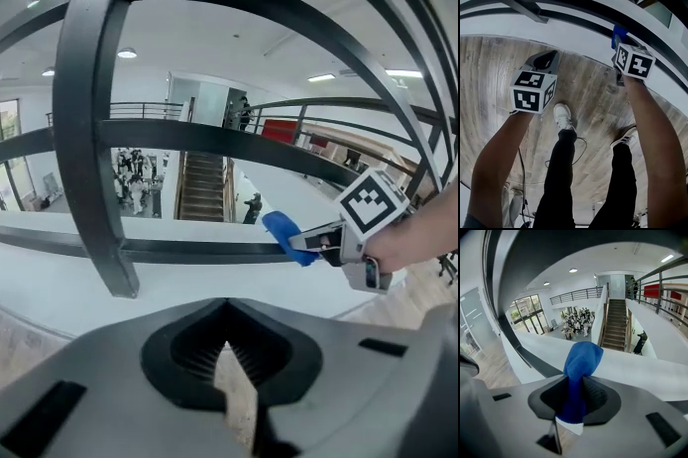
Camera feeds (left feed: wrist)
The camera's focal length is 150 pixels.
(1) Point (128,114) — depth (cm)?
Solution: approximately 399 cm
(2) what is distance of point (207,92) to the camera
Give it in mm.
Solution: approximately 5228 mm
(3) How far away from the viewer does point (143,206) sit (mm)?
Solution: approximately 4932 mm
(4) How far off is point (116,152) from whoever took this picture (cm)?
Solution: approximately 675 cm
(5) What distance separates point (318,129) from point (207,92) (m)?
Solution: approximately 6.60 m
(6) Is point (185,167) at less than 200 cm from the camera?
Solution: no
